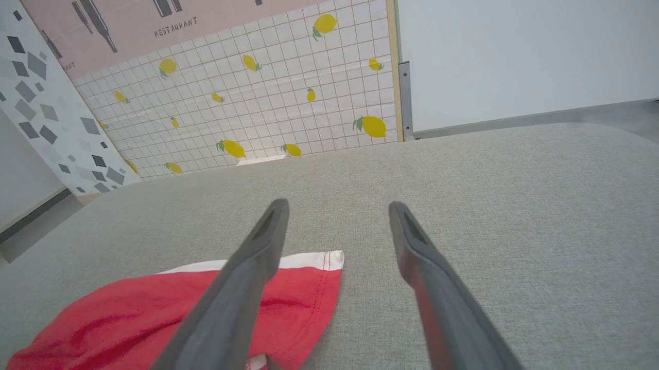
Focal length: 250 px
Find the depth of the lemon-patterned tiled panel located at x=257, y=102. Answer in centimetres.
93.5 centimetres.

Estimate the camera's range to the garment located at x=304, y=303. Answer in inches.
8.2 inches.

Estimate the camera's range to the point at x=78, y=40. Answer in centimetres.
88.2 centimetres.

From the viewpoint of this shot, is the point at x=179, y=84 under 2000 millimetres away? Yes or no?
Yes.

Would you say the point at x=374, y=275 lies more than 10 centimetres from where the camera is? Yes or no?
Yes.

